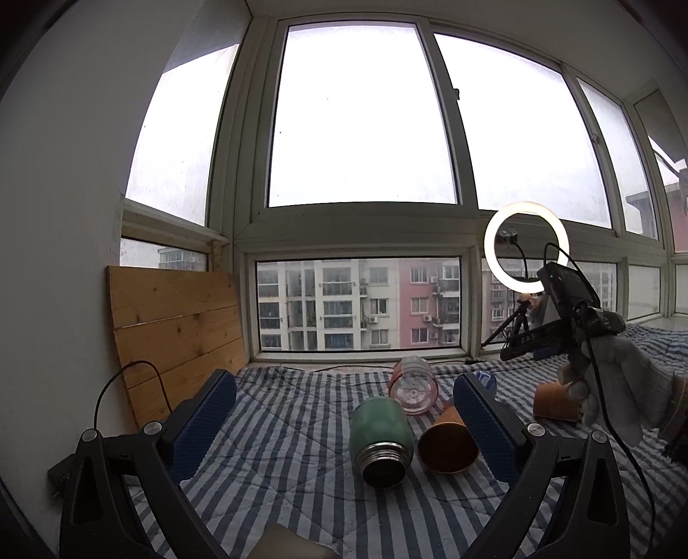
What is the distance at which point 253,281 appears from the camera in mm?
767

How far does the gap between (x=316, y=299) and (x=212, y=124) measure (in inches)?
25.71

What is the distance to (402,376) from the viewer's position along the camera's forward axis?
40.3 centimetres

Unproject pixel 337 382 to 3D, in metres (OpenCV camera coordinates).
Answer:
(-0.016, 0.197, 0.557)

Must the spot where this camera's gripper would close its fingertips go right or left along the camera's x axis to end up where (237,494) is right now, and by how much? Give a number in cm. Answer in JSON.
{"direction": "left", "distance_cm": 11.5}

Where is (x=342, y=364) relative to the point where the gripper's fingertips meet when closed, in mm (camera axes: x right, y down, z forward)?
(-6, 170, 602)

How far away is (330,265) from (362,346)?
0.263 m

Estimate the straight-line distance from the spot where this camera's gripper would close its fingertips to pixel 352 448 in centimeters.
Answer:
18.6

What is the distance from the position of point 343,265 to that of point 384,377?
353 millimetres

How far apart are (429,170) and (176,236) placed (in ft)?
2.366

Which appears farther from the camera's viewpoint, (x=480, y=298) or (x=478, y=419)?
(x=480, y=298)

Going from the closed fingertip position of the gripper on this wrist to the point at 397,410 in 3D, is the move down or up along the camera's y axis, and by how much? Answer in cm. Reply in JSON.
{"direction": "down", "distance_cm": 11.1}

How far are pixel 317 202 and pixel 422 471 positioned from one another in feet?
2.302

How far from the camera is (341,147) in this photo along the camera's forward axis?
2.396 feet

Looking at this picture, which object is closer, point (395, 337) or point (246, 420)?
point (246, 420)

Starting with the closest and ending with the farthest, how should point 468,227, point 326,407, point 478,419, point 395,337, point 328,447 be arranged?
point 478,419, point 328,447, point 326,407, point 468,227, point 395,337

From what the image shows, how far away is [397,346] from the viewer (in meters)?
0.788

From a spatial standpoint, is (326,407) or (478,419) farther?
(326,407)

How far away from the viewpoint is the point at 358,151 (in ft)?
2.394

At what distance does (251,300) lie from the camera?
0.756 metres

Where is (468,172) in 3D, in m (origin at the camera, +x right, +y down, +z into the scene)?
(0.385, -0.374, 0.700)

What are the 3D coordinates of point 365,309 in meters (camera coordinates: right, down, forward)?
(0.061, 0.051, 0.784)

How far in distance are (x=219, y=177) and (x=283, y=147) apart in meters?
0.222

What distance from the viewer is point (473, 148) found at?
0.725 metres

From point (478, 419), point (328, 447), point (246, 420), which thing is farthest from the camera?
point (246, 420)

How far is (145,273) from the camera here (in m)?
0.346

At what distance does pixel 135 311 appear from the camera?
1.024 feet
